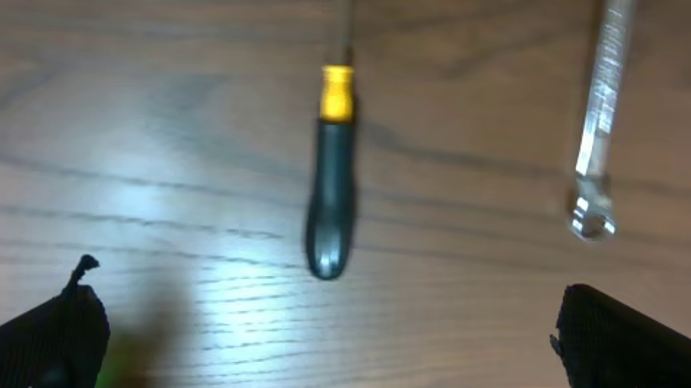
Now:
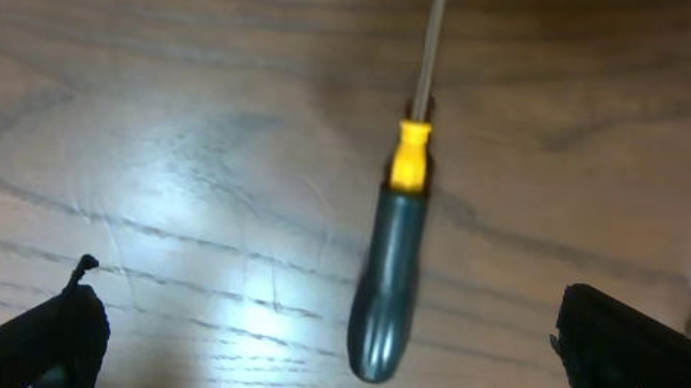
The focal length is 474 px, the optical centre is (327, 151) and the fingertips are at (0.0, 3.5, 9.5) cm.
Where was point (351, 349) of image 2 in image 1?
[309, 258]
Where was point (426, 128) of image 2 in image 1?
[347, 69]
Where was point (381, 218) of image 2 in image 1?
[320, 148]
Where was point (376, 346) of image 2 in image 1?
[325, 250]
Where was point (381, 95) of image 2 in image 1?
[310, 48]
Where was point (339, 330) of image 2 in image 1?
[298, 245]
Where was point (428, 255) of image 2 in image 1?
[362, 174]
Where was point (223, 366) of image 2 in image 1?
[207, 289]
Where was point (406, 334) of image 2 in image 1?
[349, 239]
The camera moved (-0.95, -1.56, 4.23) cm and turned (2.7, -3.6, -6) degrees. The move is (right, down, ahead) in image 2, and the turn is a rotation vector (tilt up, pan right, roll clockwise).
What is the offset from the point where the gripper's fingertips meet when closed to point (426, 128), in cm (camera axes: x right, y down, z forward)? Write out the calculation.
Match in image 1: (347, 69)
Lens distortion: small
Without the rotation = (347, 69) rotated by (-2.7, 3.6, 6) degrees = (384, 96)
Parallax in x = 384 - 426 = -42 px
Pixels from centre = 384 - 327 = 57 px
Depth = (focal length * move right - pixels from centre * move ahead) / parallax = (474 * (-0.95) - 57 * 4.23) / (-42) = (-450.3 - 241.11) / (-42) = -691.41 / (-42) = 16.5 cm
Right of the camera = (x - centre x) * depth / focal length = (426 - 327) * 16.5 / 474 = 3.4 cm
Down from the camera = (y - centre y) * depth / focal length = (128 - 151) * 16.5 / 474 = -0.8 cm
From the fingertips = (right, down, depth) - fingertips = (3.4, -0.8, 16.5) - (0.0, 3.5, 9.5) = (3.4, -4.3, 7.0) cm
If I closed now, would that point be between the fingertips? no
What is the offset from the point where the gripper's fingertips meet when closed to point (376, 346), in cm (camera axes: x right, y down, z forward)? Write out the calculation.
Match in image 1: (325, 250)
Lens distortion: small
Without the rotation = (325, 250) rotated by (-2.7, 3.6, 6) degrees = (343, 274)
Parallax in y = 274 - 346 = -72 px
Pixels from centre = 274 - 151 = 123 px
Depth = (focal length * move down - pixels from centre * move ahead) / parallax = (474 * (-1.56) - 123 * 4.23) / (-72) = (-739.44 - 520.29) / (-72) = -1259.73 / (-72) = 17.5 cm
Right of the camera = (x - centre x) * depth / focal length = (376 - 327) * 17.5 / 474 = 1.8 cm
Down from the camera = (y - centre y) * depth / focal length = (346 - 151) * 17.5 / 474 = 7.2 cm
From the fingertips = (right, down, depth) - fingertips = (1.8, 7.2, 17.5) - (0.0, 3.5, 9.5) = (1.8, 3.7, 8.0) cm
If I closed now, would that point be between the fingertips? no
